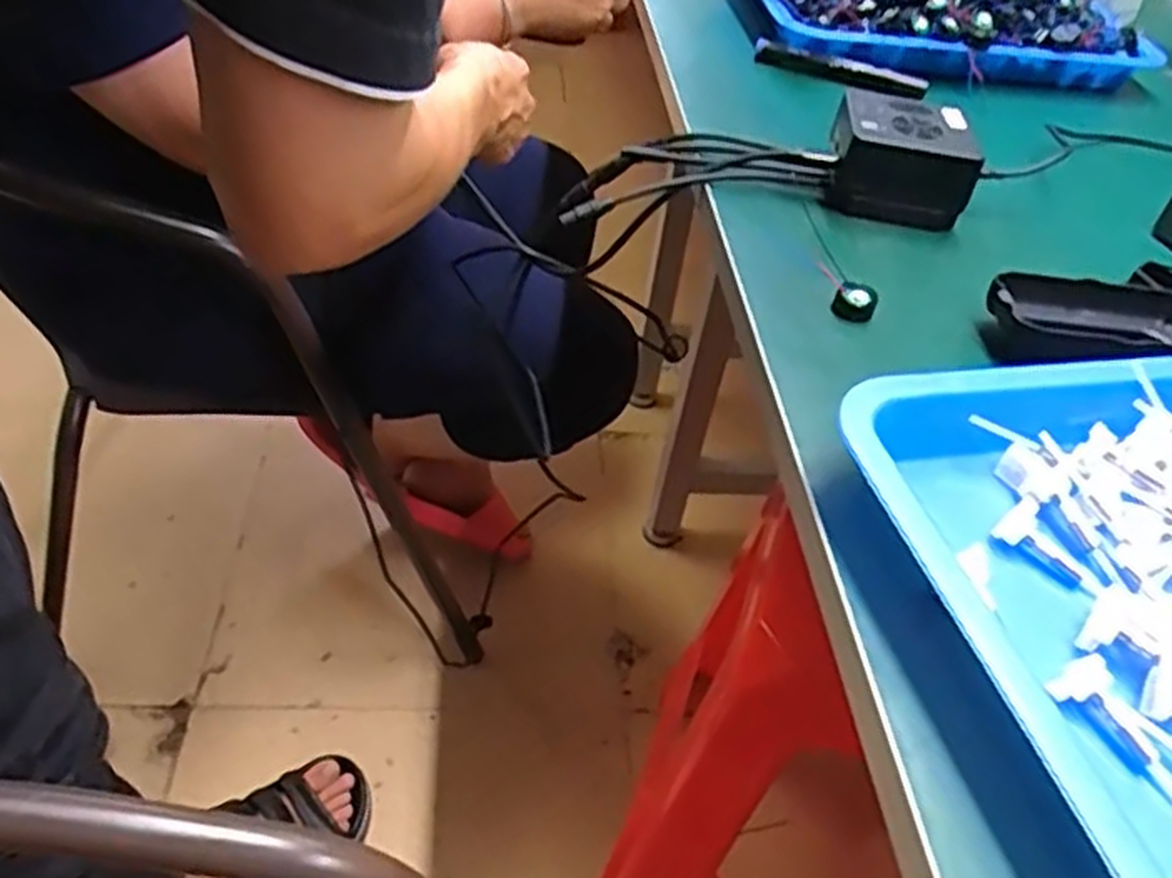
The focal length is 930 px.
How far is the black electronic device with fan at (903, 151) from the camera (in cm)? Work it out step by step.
Edge pixels: (829, 138), (982, 167)
Physical size ≈ 9.6 cm
Size in pixels = √((982 − 829)² + (167 − 138)²) = 156 px
Distance from the camera = focal length × physical size ÷ size in pixels = 930 × 9.6 ÷ 156 = 57.2 cm
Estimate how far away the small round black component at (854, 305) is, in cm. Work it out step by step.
Edge pixels: (833, 296), (875, 309)
Physical size ≈ 2.3 cm
Size in pixels = √((875 − 833)² + (309 − 296)²) = 44 px
Distance from the camera = focal length × physical size ÷ size in pixels = 930 × 2.3 ÷ 44 = 48.6 cm
